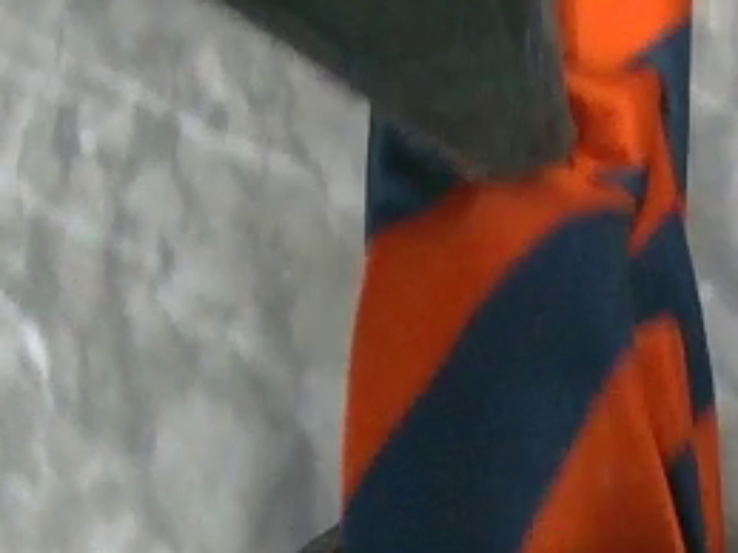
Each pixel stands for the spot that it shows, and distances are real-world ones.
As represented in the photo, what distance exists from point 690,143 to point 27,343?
0.091 meters

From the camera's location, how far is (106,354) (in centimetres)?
17.3

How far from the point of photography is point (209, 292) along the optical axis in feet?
0.565

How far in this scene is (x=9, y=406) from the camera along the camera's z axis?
17.4cm

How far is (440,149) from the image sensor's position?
0.139 meters

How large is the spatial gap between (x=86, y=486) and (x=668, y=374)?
0.079m

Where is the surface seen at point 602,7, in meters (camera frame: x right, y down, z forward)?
(0.031, -0.035, 0.163)

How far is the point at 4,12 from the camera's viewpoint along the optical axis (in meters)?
0.190

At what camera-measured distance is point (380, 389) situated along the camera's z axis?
0.128m

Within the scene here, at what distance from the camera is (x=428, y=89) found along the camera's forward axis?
0.443ft

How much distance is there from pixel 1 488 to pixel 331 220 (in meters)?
0.054

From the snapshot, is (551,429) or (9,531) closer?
(551,429)

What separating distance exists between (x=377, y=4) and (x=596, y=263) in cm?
3.4

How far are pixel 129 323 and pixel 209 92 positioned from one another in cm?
3.3

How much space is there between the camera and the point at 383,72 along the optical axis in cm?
13.6

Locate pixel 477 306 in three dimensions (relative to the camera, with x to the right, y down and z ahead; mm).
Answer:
(11, 3, 128)

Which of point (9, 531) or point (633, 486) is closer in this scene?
point (633, 486)

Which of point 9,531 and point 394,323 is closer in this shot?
point 394,323

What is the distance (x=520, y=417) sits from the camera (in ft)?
0.402

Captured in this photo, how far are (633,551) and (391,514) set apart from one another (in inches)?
0.96

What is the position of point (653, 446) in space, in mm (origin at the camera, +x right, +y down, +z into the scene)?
(29, 17, 123)
